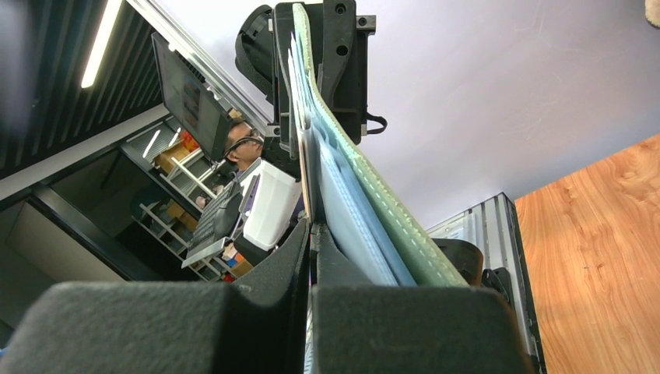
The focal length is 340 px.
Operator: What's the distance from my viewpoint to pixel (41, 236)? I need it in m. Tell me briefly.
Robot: Pixel (41, 236) is at a depth of 3.438 metres.
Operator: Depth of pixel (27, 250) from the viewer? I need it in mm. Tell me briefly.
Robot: In camera coordinates, pixel (27, 250) has a depth of 3506 millimetres.
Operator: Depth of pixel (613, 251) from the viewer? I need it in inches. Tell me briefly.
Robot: In camera coordinates, pixel (613, 251) has a depth of 16.6 inches.
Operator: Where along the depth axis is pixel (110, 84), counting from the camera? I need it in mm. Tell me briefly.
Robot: The z-distance from the camera to pixel (110, 84) is 3412 millimetres.
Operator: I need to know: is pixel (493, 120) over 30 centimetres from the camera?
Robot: Yes
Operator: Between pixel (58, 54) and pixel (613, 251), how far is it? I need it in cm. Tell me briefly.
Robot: The actual distance between pixel (613, 251) and pixel (58, 54) is close to 350.2 centimetres.
